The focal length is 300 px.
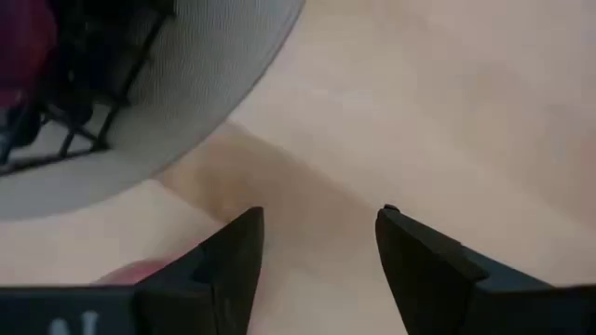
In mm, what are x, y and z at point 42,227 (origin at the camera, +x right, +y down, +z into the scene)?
(-138, 32, 161)

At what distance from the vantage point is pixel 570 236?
0.150m

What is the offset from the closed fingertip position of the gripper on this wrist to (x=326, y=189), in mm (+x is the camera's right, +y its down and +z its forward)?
(4, -7, 46)

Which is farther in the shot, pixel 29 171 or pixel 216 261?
pixel 29 171

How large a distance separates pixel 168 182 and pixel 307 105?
83mm

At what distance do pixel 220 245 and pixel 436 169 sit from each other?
4.70 inches

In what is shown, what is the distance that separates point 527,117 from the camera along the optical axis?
148mm

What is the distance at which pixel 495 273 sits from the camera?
0.062 meters

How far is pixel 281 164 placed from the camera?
155mm

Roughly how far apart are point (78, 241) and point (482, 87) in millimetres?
225

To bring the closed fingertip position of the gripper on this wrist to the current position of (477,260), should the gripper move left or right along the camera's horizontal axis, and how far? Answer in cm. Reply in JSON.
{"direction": "right", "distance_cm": 3.0}

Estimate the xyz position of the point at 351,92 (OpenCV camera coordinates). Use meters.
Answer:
(0.027, -0.038, 0.152)

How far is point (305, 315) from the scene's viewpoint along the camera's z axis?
15.5cm

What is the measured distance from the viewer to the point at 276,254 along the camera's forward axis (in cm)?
15.6

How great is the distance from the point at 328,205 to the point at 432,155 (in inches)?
2.28

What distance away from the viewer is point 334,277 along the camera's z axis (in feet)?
0.506

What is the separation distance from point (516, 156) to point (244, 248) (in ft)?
0.477

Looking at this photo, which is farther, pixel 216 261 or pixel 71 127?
pixel 71 127

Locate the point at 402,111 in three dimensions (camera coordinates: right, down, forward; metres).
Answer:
(0.052, -0.028, 0.151)

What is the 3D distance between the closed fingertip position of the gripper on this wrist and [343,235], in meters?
0.050

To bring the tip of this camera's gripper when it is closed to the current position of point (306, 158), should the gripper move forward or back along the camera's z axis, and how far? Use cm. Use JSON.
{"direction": "forward", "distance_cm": 4.5}

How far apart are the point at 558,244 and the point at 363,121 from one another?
116mm

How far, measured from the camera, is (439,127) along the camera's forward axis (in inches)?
5.92

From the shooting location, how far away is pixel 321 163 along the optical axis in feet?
0.506

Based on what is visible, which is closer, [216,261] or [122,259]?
[216,261]
